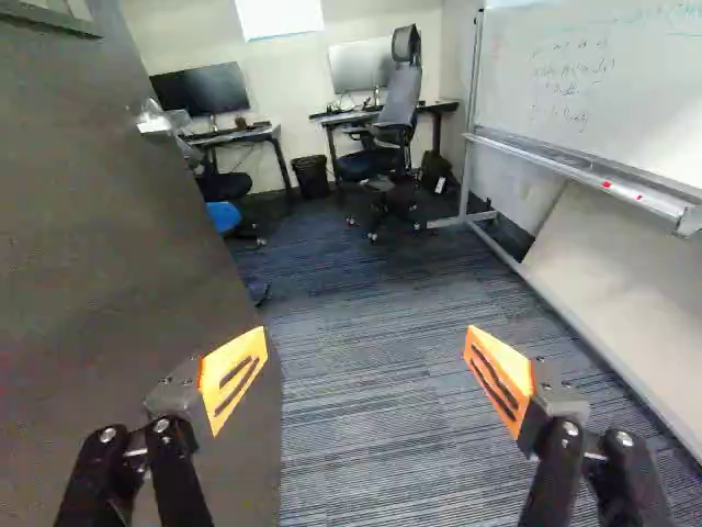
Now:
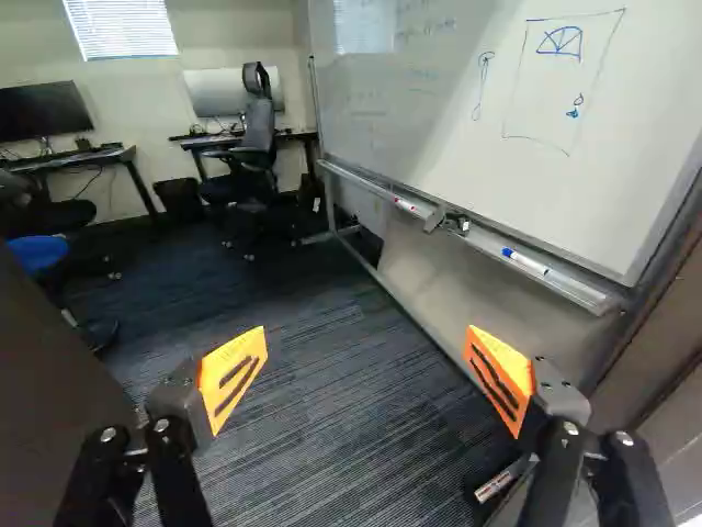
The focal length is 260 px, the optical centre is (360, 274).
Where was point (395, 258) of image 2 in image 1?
[552, 256]
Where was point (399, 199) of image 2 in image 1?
[611, 184]
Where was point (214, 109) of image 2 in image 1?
[351, 84]
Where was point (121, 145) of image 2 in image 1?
[269, 123]
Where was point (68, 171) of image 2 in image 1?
[230, 147]
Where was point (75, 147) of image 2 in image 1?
[234, 125]
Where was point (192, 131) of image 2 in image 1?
[329, 108]
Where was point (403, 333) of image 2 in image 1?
[560, 350]
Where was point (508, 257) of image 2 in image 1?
out of view
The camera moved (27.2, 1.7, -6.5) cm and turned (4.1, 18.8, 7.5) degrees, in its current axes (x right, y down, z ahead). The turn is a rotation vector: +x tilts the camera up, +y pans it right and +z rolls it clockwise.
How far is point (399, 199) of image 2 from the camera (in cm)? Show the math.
Match in image 1: (611, 184)
Lens distortion: too large to triangulate
Depth by eye ≈ 105.2 cm
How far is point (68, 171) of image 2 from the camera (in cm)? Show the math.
Match in image 1: (230, 147)
Lens distortion: too large to triangulate
Depth by eye ≈ 229.3 cm
